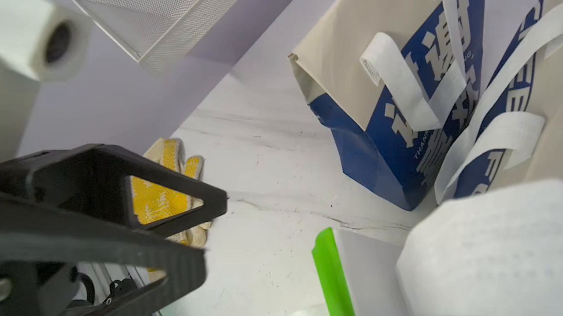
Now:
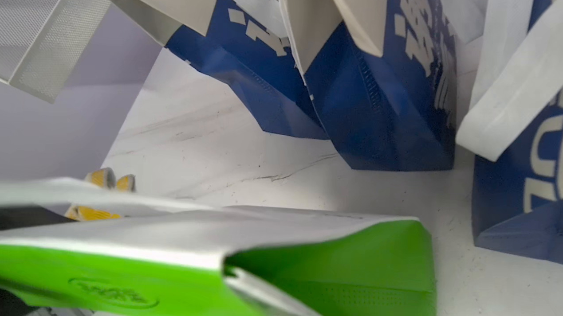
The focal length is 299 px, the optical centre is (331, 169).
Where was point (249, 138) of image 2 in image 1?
[327, 173]
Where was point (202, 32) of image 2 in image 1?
[362, 125]
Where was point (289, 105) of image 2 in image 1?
[392, 182]
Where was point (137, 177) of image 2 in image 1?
[207, 161]
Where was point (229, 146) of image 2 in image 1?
[306, 172]
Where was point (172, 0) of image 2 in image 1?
[349, 95]
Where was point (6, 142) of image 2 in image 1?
[102, 90]
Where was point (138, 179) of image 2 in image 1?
[207, 164]
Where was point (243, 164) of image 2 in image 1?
[316, 196]
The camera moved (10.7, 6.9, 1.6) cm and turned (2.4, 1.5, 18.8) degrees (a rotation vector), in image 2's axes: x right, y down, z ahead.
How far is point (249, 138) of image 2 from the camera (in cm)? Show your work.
In image 1: (327, 173)
Lens distortion: small
With the camera's turn undone = (327, 173) rotated by (-2.4, -1.5, -18.8) degrees = (323, 188)
Parallax in x = 323 - 249 = 74 px
Pixels from centre = 323 - 331 = -8 px
Depth = (focal length * move right - pixels from centre * move ahead) / parallax = (299 * 10.7 - (-8) * 1.6) / 74 = (3199.3 - (-12.8)) / 74 = 3212.1 / 74 = 43.4 cm
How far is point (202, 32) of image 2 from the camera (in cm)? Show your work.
In image 1: (362, 125)
Lens distortion: small, but non-square pixels can throw off triangulation
Depth: about 22.8 cm
